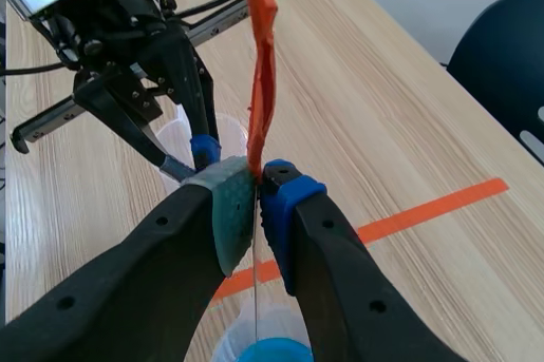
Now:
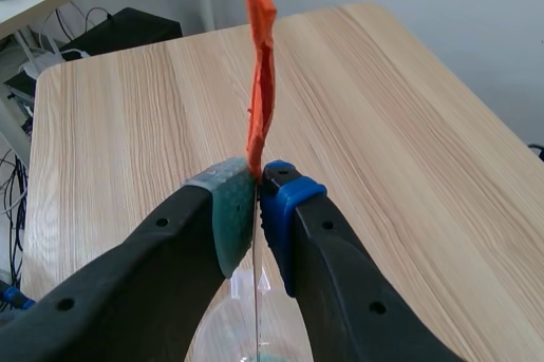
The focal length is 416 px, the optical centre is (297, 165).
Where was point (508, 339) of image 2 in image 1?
[395, 172]
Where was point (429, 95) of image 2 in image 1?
[354, 16]
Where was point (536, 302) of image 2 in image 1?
[418, 150]
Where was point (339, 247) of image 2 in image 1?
on the gripper
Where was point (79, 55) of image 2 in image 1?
hidden
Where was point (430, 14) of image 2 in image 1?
out of view
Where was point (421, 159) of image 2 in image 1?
[342, 60]
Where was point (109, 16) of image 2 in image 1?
out of view
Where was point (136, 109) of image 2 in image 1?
hidden
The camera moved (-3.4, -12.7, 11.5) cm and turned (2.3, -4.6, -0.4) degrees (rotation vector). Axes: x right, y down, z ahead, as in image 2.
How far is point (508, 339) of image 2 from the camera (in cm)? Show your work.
In image 1: (395, 172)
Lens distortion: small
With the camera's turn undone = (395, 172) rotated by (-2.3, 4.6, 0.4) degrees = (431, 190)
Parallax in y = 190 - 339 = -149 px
Pixels from centre = 190 - 165 = 25 px
Depth = (focal length * move down - pixels from centre * move ahead) / parallax = (416 * (-12.7) - 25 * 11.5) / (-149) = (-5283.2 - 287.5) / (-149) = -5570.7 / (-149) = 37.4 cm
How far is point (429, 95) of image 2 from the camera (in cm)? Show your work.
In image 1: (354, 16)
Lens distortion: small
With the camera's turn undone = (354, 16) rotated by (-2.3, 4.6, 0.4) degrees = (388, 33)
Parallax in y = 33 - 95 = -62 px
Pixels from centre = 33 - 165 = -132 px
Depth = (focal length * move down - pixels from centre * move ahead) / parallax = (416 * (-12.7) - (-132) * 11.5) / (-62) = (-5283.2 - (-1518)) / (-62) = -3765.2 / (-62) = 60.7 cm
